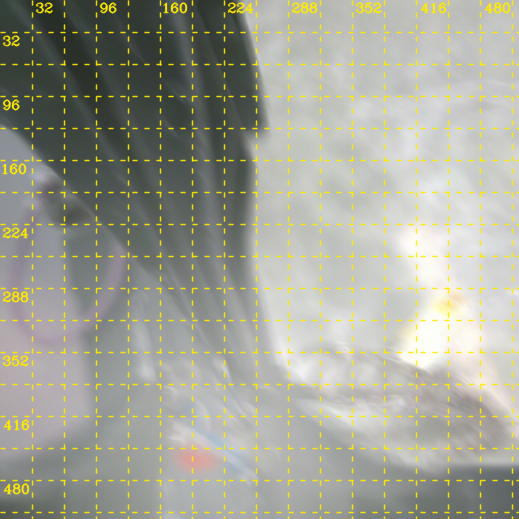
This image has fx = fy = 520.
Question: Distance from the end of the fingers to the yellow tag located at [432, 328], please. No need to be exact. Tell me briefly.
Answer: That's about 24 cm.

